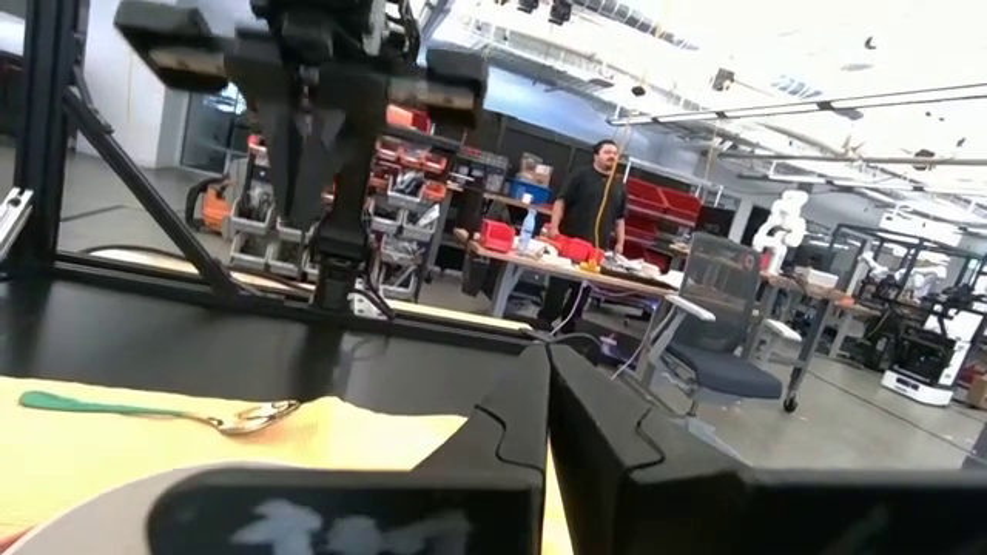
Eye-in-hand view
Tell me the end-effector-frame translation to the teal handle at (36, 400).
Left: 34.9 centimetres, then down: 15.4 centimetres, then forward: 21.2 centimetres.
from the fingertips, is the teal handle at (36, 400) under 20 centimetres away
No.
